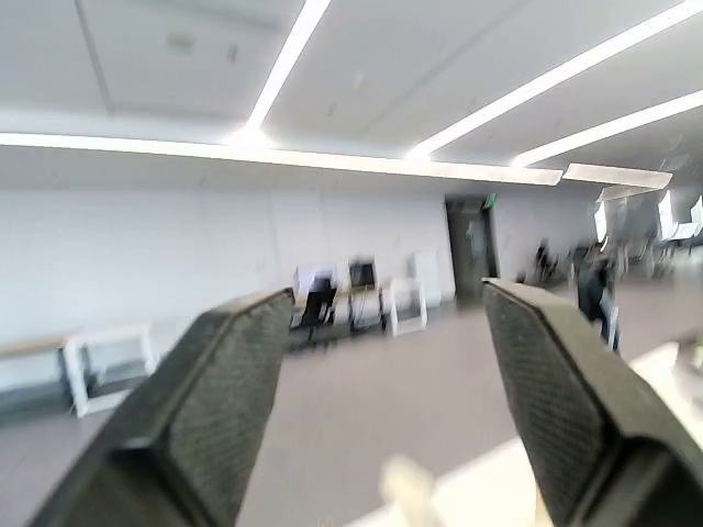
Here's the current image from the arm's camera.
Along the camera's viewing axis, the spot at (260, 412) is 3 in out.
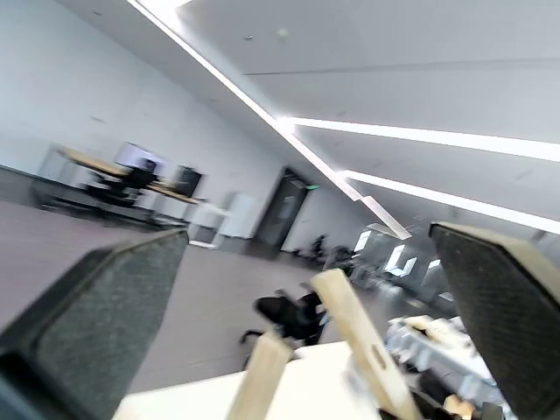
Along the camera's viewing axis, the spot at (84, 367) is 2 in out.
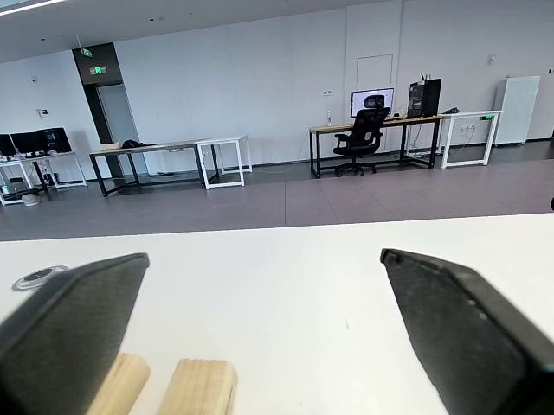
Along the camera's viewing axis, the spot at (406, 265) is 3 in out.
